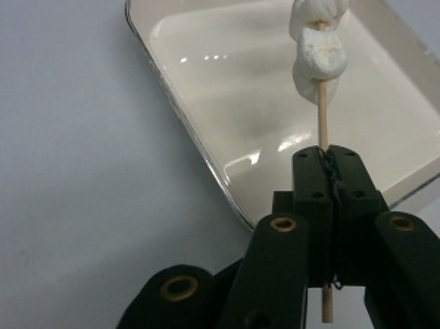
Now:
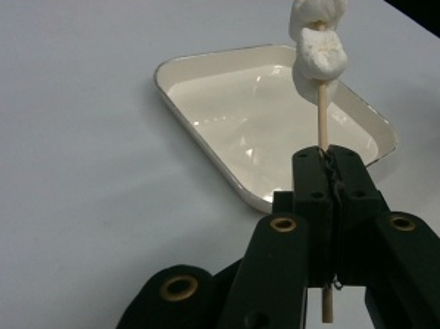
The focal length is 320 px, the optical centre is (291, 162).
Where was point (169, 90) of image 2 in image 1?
[152, 31]
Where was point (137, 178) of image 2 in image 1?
[81, 181]
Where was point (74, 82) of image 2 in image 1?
[3, 9]
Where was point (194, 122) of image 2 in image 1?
[183, 87]
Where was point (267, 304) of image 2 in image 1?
on the gripper
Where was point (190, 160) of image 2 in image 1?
[169, 152]
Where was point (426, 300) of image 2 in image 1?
on the gripper
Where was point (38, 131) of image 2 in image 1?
out of view
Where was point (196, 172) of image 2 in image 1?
[175, 172]
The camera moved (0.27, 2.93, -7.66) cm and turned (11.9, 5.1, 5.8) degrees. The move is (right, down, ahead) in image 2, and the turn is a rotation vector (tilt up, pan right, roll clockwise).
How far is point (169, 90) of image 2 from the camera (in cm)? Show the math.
In image 1: (152, 31)
Lens distortion: small
With the camera's turn undone = (152, 31) rotated by (-11.9, -5.1, -5.8) degrees = (117, 115)
Shift in x = 117 − 169 = -52 px
Pixels from centre = 117 − 291 = -174 px
Depth = (focal length × move right − pixels from centre × move ahead) ÷ shift = (320 × 0.27 − (-174) × (-7.66)) ÷ (-52) = (86.4 − 1332.84) ÷ (-52) = -1246.44 ÷ (-52) = 24.0 cm
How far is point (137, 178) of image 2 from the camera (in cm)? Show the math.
In image 1: (81, 181)
Lens distortion: small
With the camera's turn undone = (81, 181) rotated by (-11.9, -5.1, -5.8) degrees = (34, 279)
Shift in x = 34 − 137 = -103 px
Pixels from centre = 34 − 291 = -257 px
Depth = (focal length × move right − pixels from centre × move ahead) ÷ shift = (320 × 0.27 − (-257) × (-7.66)) ÷ (-103) = (86.4 − 1968.62) ÷ (-103) = -1882.22 ÷ (-103) = 18.3 cm
